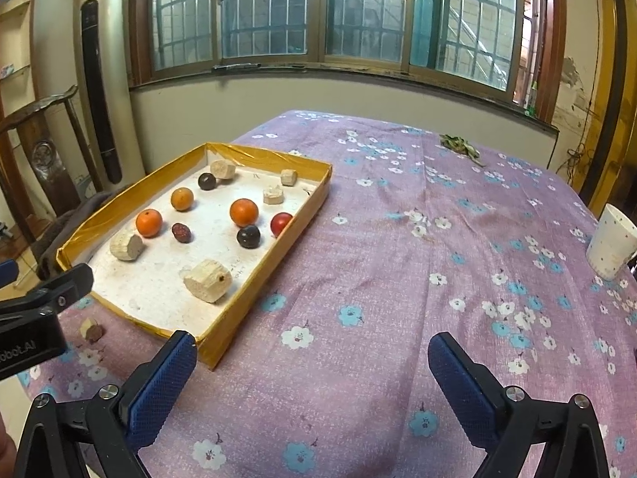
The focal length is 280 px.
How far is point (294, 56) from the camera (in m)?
1.291
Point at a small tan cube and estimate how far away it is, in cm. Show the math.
Position in the image: (210, 280)
Endpoints: (195, 266), (222, 295)
Size in the image = √((222 - 195)² + (295 - 266)²) = 40 px
True size ≈ 3.4 cm
Distance from the camera = focal length · true size / size in the image = 280 · 3.4 / 40 = 23.8 cm
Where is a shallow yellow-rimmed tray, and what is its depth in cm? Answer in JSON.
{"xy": [144, 290], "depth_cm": 24.2}
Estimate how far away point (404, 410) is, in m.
0.170
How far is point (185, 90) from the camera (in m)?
1.425
